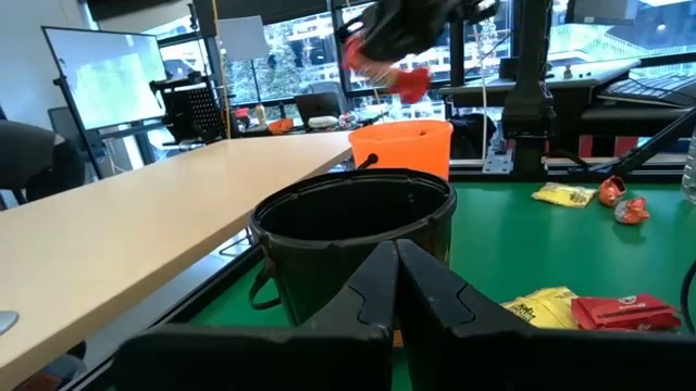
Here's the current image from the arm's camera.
[request] The surface at [87, 110] — depth? Tell me briefly.
[reply] 3.17 m.
[request] Quick one: depth of the surface at [542, 30]? Tell me briefly.
[reply] Approximately 0.58 m.
[request] Which is more close to camera, the surface at [220, 88] or the surface at [406, 265]? Tell me briefly.
[reply] Going with the surface at [406, 265].
[request] What distance is there between the surface at [406, 265] and the surface at [542, 30]? Tell me briefly.
[reply] About 0.65 m, straight-line.
